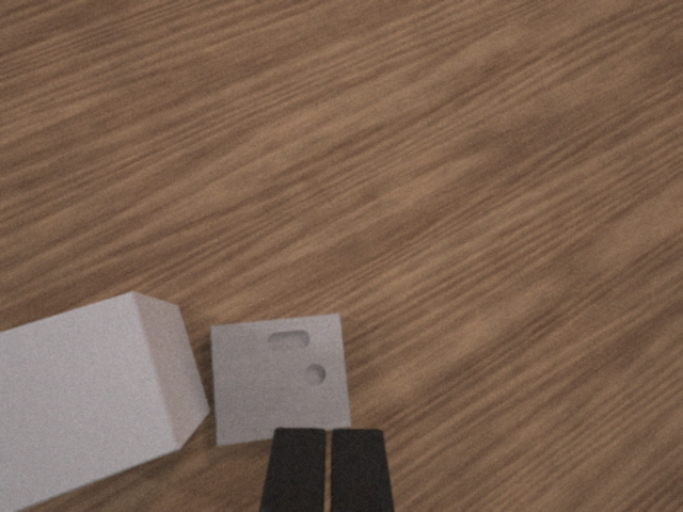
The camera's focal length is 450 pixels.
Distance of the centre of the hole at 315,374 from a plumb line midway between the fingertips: 13 mm
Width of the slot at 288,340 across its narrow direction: 10 mm
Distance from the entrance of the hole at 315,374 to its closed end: 5 mm
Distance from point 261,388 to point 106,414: 92 mm
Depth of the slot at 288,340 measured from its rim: 5 mm
